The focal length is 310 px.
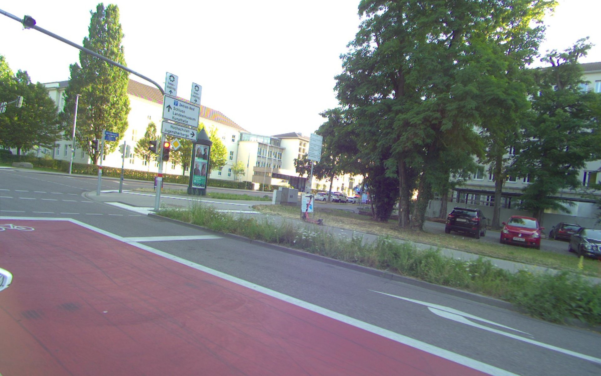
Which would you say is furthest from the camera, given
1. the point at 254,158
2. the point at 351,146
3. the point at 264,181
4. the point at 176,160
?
the point at 254,158

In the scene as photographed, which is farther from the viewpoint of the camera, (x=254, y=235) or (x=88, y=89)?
(x=88, y=89)

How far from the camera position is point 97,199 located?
15.4 m

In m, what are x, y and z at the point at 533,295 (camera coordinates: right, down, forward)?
(4.08, 1.67, 5.43)

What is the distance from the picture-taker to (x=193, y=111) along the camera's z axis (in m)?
14.5

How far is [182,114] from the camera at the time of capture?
550 inches

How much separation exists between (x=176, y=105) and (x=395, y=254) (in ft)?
36.9

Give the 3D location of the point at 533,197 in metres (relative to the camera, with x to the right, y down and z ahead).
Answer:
(20.64, 0.09, 27.48)

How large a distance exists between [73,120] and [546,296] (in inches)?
1889

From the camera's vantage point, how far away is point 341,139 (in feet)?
65.0

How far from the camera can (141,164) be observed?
5672 centimetres

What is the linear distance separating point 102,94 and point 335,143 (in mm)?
34016

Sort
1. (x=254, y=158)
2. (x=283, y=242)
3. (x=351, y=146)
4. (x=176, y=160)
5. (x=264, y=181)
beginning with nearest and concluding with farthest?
(x=283, y=242) → (x=351, y=146) → (x=176, y=160) → (x=264, y=181) → (x=254, y=158)

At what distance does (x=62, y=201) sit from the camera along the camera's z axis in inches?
503

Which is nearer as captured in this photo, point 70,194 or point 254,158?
point 70,194

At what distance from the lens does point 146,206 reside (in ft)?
49.3

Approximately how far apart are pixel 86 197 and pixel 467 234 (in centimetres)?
2209

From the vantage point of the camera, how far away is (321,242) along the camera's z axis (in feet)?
28.2

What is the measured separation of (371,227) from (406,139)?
14.3 ft

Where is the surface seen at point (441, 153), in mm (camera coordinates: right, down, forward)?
(7884, -2359, 17435)

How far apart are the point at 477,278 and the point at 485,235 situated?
1619cm

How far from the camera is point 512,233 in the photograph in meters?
16.3

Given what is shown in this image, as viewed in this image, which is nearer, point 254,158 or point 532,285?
point 532,285
